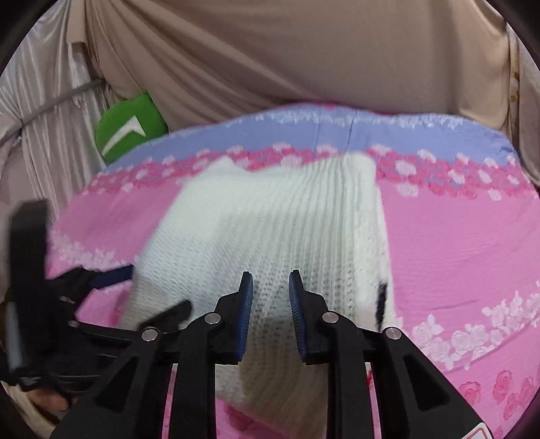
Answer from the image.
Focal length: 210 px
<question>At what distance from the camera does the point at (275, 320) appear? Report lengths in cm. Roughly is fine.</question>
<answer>The depth is 12 cm.</answer>
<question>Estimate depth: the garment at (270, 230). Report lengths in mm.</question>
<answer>Maybe 163 mm.</answer>
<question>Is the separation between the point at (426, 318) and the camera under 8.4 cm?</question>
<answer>No.</answer>
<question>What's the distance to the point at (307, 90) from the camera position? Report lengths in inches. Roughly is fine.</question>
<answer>The camera is 18 in from the point at (307, 90).</answer>
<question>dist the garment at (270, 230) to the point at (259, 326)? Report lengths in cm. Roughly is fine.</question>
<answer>~7 cm</answer>
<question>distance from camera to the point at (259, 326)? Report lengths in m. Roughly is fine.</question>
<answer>Depth: 0.12 m.</answer>
